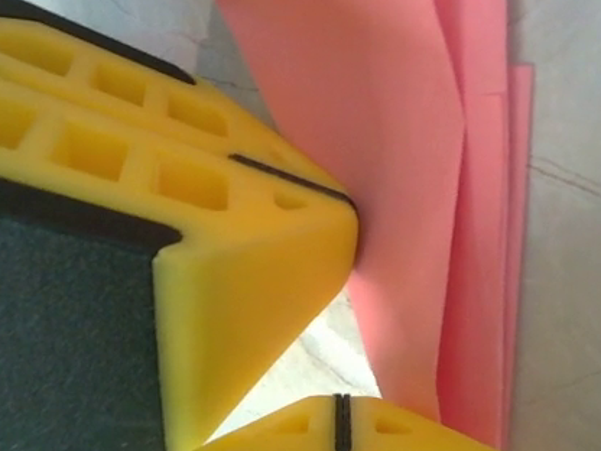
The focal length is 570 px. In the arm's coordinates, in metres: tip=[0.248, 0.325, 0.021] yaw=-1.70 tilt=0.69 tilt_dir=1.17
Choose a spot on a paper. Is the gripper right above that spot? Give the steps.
Paper: at (357, 67)
Going straight down, the gripper lands at: (384, 395)
Error right in the picture: about -0.003 m
Error up in the picture: about 0.057 m
Picture right, in the arm's axes = (cos(yaw), sin(yaw)) = (cos(-1.70), sin(-1.70)) = (-0.129, -0.992)
Picture up, in the arm's axes = (-sin(yaw), cos(yaw)) = (0.992, -0.129)
Move = error right * picture right + error up * picture up = -0.003 * (-0.129, -0.992) + 0.057 * (0.992, -0.129) = (0.057, -0.004) m
New position = tip + move = (0.248, 0.325) + (0.057, -0.004) = (0.305, 0.321) m
Distance to move = sqrt(0.057^2 + (-0.004)^2) = 0.057 m
Lined up (within 0.02 m)? 0.057 >= 0.02, so no
